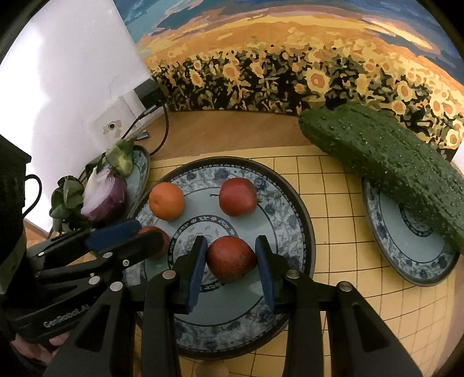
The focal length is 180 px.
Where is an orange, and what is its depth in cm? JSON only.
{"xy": [166, 202], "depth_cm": 14.6}
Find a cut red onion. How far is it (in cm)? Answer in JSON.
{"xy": [105, 194], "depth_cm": 15.4}
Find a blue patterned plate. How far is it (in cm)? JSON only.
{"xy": [231, 321], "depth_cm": 10.4}
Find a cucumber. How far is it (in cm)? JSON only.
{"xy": [368, 140], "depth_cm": 9.7}
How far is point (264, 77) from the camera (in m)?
0.181
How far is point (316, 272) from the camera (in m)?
0.112
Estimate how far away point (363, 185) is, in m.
0.118
